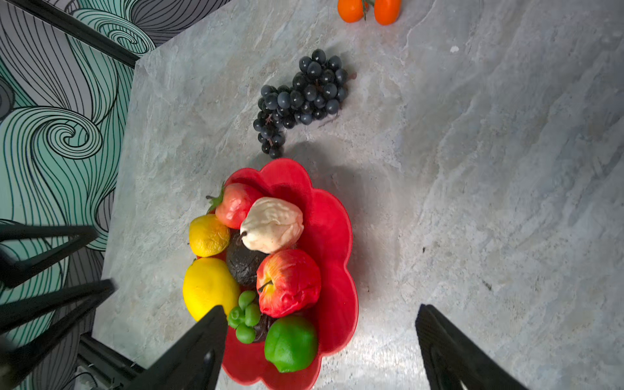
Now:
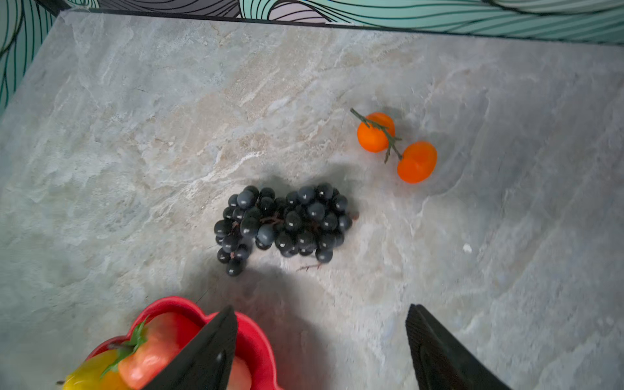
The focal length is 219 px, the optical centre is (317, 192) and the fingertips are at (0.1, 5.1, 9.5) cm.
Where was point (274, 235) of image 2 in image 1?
[288, 95]
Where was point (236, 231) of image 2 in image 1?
[269, 125]
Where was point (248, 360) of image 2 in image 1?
[297, 203]
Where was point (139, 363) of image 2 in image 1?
[228, 208]
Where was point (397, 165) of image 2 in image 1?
[374, 14]
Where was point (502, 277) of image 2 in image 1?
[493, 54]
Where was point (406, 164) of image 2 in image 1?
[379, 7]
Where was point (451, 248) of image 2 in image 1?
[439, 56]
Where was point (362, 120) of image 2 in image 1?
out of view
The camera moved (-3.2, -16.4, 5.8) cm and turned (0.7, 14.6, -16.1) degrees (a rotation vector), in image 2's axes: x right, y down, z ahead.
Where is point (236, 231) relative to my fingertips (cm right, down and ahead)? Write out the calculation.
Same point in image 1: (269, 125)
Lens distortion: small
Corrected for the turn = (269, 125) rotated by (-0.7, -14.6, 16.1) degrees = (230, 103)
Parallax in y = 103 - 231 = -128 px
Pixels from centre = 103 - 192 = -89 px
Depth = (focal length * move down - pixels from centre * move ahead) / parallax = (219 * (-16.4) - (-89) * 5.8) / (-128) = (-3591.6 - (-516.2)) / (-128) = -3075.4 / (-128) = 24.0 cm
Right of the camera ~ -9.0 cm
Down from the camera ~ 4.0 cm
Offset = (right, down, depth) - fingertips = (-9.0, 4.0, 24.0) - (0.1, 5.1, 9.5) = (-9.1, -1.1, 14.5) cm
Between the fingers? no
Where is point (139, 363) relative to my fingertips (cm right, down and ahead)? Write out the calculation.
Same point in image 1: (228, 208)
Lens distortion: small
Corrected for the turn = (228, 208) rotated by (-0.7, -14.6, 16.1) degrees = (153, 175)
Parallax in y = 175 - 363 = -188 px
Pixels from centre = 175 - 192 = -17 px
Depth = (focal length * move down - pixels from centre * move ahead) / parallax = (219 * (-16.4) - (-17) * 5.8) / (-188) = (-3591.6 - (-98.6)) / (-188) = -3493 / (-188) = 18.6 cm
Right of the camera ~ -15.2 cm
Down from the camera ~ 13.6 cm
Offset = (right, down, depth) - fingertips = (-15.2, 13.6, 18.6) - (0.1, 5.1, 9.5) = (-15.3, 8.5, 9.1) cm
Between the fingers? no
